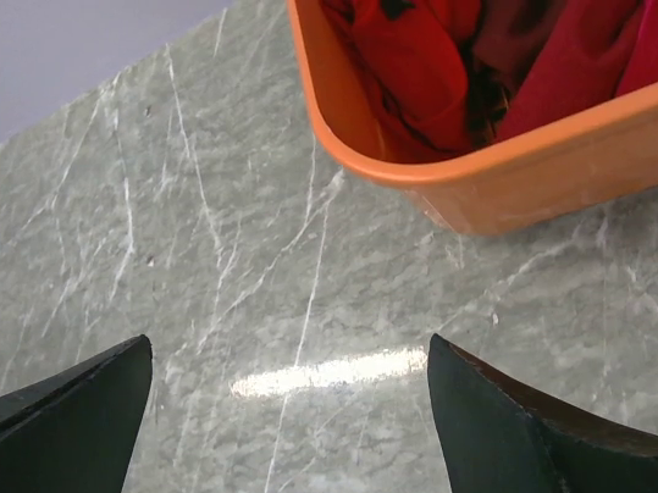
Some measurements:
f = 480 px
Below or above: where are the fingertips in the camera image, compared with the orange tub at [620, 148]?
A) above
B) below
B) below
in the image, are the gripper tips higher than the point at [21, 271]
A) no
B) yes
A) no
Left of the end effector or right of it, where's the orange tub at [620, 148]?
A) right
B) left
A) right
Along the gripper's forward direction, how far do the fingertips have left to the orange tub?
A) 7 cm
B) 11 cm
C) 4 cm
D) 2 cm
B) 11 cm
